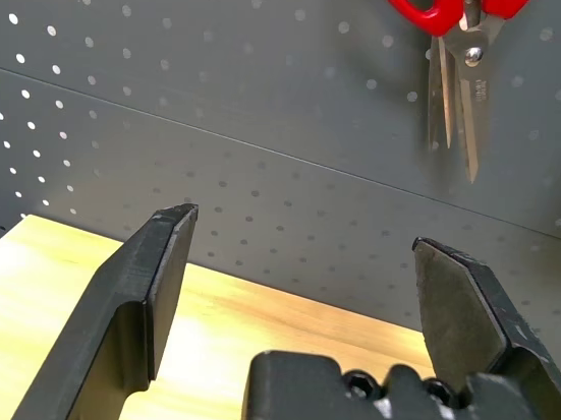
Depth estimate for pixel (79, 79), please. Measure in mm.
~253 mm
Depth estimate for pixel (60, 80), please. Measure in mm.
~256 mm
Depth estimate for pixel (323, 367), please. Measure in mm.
~63 mm
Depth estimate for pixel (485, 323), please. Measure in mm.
~85 mm
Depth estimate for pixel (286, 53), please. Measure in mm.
~219 mm
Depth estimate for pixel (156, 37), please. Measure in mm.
~228 mm
